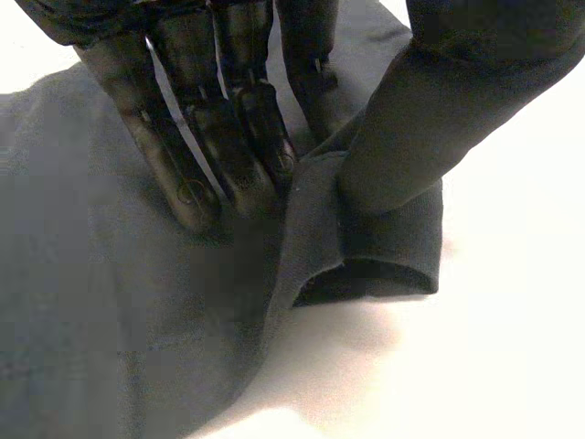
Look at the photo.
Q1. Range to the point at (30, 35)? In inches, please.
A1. about 26.0 in

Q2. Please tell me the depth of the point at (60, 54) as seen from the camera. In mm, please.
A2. about 701 mm

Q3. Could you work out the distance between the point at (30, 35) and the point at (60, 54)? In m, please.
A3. about 0.052 m

